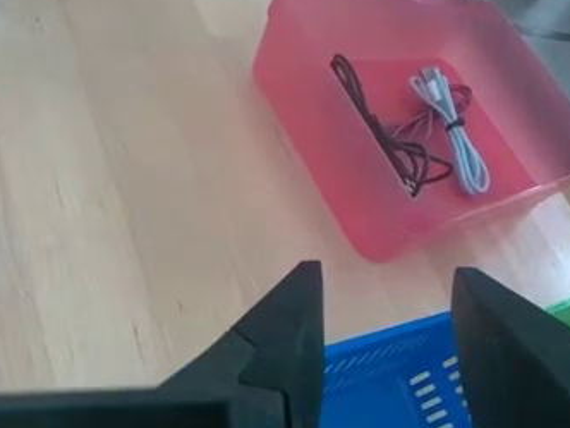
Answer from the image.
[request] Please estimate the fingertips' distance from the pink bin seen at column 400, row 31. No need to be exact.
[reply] The Euclidean distance from the gripper fingertips to the pink bin seen at column 400, row 31 is 40 cm.
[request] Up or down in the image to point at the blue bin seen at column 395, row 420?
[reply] To line up on the blue bin seen at column 395, row 420, the camera view shows the gripper should go down.
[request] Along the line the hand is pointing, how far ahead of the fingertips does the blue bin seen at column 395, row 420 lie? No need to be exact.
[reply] The forward distance from the fingertips along the gripper's axis to the blue bin seen at column 395, row 420 is 14 cm.
